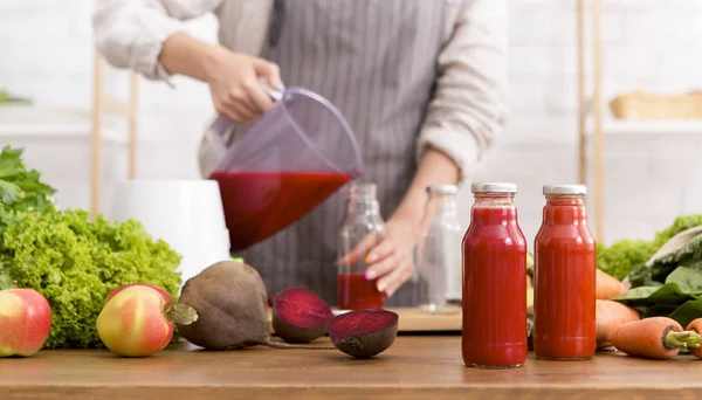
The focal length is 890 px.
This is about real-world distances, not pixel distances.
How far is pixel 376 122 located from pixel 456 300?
1.93 feet

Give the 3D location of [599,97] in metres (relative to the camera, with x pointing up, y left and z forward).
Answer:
(0.29, -0.70, 2.50)

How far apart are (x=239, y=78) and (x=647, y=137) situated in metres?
1.53

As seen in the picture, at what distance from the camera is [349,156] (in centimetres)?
146

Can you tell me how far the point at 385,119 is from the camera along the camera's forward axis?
2.00 m

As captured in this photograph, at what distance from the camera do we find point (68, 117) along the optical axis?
262 cm

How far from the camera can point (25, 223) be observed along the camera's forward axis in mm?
1014

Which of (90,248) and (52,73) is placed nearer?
(90,248)

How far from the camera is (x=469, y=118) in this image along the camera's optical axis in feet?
6.11

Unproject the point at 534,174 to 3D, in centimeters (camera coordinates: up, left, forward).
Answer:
(8, -60, 290)

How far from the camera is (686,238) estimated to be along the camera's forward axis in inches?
43.1

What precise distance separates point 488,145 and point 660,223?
3.97ft

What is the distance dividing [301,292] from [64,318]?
10.7 inches

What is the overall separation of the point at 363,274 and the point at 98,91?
1.40 meters

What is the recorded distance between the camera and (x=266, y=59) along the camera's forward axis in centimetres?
200

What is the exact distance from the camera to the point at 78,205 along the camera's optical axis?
2.96m

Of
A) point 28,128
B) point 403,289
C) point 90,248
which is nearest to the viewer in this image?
point 90,248

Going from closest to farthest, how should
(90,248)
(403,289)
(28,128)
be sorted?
1. (90,248)
2. (403,289)
3. (28,128)

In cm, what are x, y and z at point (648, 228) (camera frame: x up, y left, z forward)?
(-9, -97, 289)

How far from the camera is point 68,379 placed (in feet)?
2.44

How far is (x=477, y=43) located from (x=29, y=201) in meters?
1.13

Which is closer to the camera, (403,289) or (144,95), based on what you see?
(403,289)

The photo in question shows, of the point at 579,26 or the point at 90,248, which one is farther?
the point at 579,26
